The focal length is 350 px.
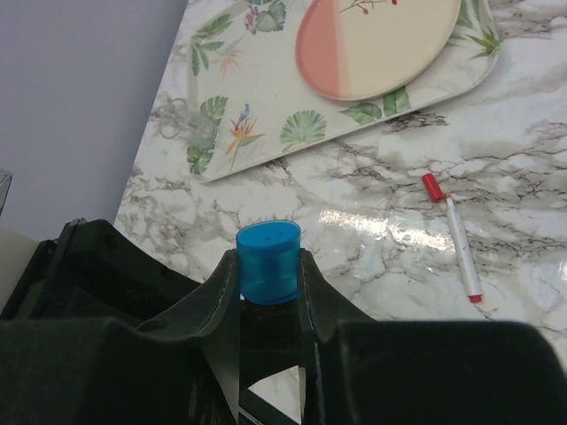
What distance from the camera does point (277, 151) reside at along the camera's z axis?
1.601 ft

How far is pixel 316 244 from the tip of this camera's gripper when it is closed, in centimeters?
29.0

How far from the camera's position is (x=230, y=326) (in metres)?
0.11

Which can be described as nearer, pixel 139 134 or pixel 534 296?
pixel 534 296

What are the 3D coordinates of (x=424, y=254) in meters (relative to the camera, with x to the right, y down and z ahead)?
(0.147, 0.042, 0.366)

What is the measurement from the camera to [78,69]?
59.9 cm

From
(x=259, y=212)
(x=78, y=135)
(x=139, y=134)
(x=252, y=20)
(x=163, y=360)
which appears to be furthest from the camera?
(x=139, y=134)

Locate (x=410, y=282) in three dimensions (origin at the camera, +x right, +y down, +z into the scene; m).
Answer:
(0.132, 0.072, 0.368)

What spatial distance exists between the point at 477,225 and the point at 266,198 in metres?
0.27

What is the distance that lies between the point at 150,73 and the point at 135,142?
143mm

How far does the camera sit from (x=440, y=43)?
0.38m

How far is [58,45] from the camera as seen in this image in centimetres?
56.9

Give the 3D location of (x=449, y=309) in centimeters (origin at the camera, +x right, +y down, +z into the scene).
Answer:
(16.3, 9.4, 34.3)

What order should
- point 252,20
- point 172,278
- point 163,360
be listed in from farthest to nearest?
point 252,20
point 172,278
point 163,360

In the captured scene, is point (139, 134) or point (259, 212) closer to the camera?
point (259, 212)

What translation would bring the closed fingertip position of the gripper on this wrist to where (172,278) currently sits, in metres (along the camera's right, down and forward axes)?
(-0.050, 0.012, 0.023)

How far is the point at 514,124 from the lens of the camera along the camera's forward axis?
34.5cm

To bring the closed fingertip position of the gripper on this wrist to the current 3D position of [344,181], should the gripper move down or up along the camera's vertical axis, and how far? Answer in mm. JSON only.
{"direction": "up", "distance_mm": 61}

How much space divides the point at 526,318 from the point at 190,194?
477 mm

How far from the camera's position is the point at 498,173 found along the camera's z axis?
0.34 metres

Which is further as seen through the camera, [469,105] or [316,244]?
[316,244]

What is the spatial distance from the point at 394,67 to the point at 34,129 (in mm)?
567

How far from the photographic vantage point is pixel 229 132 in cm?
54.8

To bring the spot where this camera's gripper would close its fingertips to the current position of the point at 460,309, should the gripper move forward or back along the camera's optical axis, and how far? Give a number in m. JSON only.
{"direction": "forward", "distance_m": 0.189}

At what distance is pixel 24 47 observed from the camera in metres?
0.53

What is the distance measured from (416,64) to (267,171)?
0.23m

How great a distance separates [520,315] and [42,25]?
75.4cm
